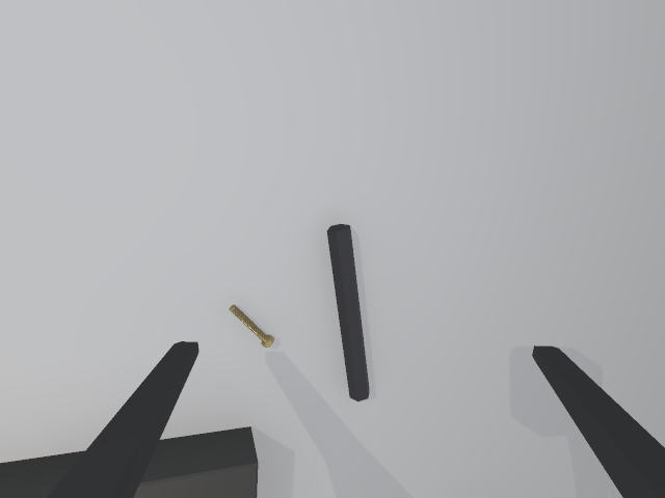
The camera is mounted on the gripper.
Query: Guess how far the bolt seen at (x=253, y=327) is from the lens.
[A] 24.4 inches [B] 47.2 inches [C] 6.5 inches [D] 12.6 inches
Result: C
Query: If I'm looking through this camera, how far away is the spot at pixel (x=90, y=92)?
[A] 3.2 inches [B] 5.1 inches
Result: B
Query: Say how far the bolt seen at (x=253, y=327) is from the spot at pixel (x=90, y=92).
[A] 3.8 inches [B] 2.7 inches
Result: A
Query: Please compute the straight-line distance between the spot at pixel (x=631, y=47) and the spot at pixel (x=29, y=0).
[A] 2.1 inches [B] 9.0 inches [C] 5.5 inches [D] 3.4 inches
Result: B
